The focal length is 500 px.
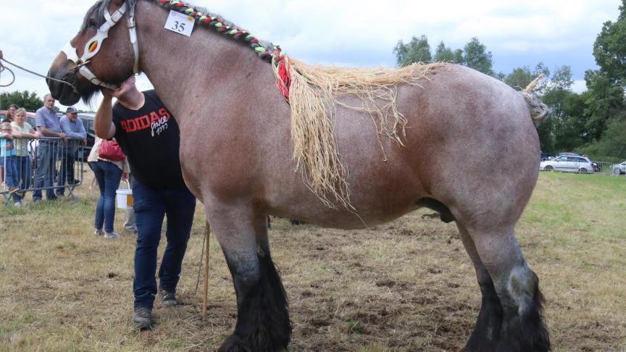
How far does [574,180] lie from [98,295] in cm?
2207

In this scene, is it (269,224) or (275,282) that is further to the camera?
(269,224)

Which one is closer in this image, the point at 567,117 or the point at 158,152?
the point at 158,152

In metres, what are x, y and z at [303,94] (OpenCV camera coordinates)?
(-0.05, -0.48, 2.92)

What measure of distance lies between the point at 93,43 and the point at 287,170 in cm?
159

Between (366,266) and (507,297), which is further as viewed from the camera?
(366,266)

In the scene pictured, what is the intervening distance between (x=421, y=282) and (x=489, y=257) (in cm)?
275

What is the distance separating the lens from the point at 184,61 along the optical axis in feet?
10.9

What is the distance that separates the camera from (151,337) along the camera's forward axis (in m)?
3.86

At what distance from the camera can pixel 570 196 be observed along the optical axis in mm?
14398

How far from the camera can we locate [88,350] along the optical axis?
353 cm

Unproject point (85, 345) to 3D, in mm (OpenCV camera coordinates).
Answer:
(-1641, 1222, 3584)

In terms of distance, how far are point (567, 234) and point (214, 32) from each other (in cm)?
739

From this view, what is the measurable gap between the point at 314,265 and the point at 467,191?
11.7 ft

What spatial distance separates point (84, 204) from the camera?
9977 millimetres

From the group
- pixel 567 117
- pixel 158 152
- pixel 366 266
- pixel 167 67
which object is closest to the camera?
pixel 167 67

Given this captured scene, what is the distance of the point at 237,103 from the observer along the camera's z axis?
3055 mm

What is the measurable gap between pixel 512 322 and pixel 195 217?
702 cm

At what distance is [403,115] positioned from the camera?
280 cm

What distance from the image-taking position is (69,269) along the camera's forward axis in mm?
5648

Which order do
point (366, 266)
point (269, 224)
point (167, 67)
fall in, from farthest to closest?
1. point (269, 224)
2. point (366, 266)
3. point (167, 67)

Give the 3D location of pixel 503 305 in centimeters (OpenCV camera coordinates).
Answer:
(112, 76, 293)

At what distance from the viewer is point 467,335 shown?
4035 millimetres
